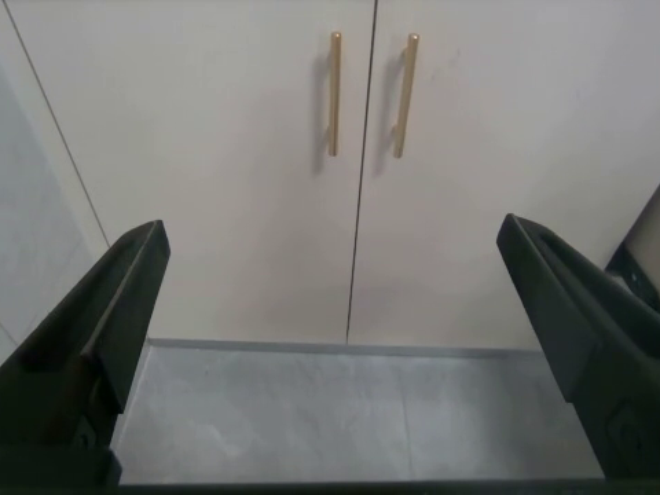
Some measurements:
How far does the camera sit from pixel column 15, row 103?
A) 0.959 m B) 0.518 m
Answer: B
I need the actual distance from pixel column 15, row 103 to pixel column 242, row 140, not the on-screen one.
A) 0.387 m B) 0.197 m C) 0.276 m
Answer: C
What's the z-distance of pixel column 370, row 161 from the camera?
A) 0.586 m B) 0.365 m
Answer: A
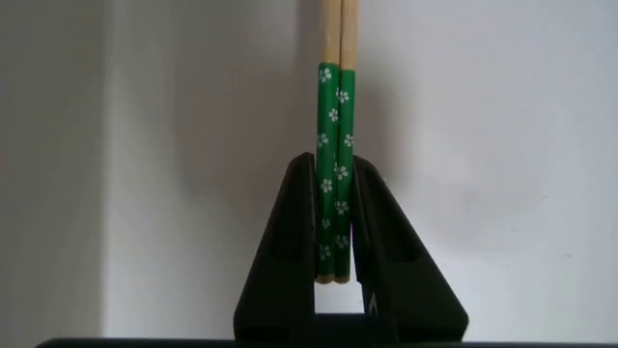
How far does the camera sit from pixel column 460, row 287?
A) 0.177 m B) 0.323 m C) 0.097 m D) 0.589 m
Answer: A
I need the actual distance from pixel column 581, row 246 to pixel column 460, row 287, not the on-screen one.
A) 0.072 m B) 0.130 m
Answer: A
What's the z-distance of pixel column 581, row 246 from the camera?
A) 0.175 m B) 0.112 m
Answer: A
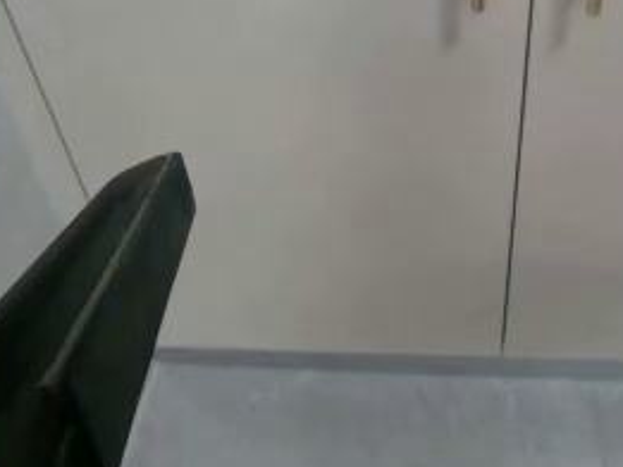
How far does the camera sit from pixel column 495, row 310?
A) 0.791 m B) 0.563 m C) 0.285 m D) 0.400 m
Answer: A
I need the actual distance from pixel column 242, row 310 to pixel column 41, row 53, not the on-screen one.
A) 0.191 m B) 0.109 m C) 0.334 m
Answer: C
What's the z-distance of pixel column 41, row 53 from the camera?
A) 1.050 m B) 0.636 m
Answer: B
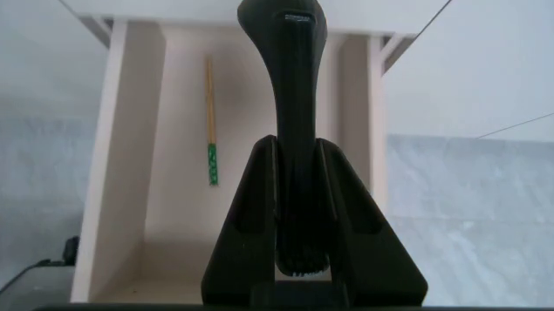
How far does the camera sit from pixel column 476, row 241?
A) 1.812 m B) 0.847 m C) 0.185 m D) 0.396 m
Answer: B
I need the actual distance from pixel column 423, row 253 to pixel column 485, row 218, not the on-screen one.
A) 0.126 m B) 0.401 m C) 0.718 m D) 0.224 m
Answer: D
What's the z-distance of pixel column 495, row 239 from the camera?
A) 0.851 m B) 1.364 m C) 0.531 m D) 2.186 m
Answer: A
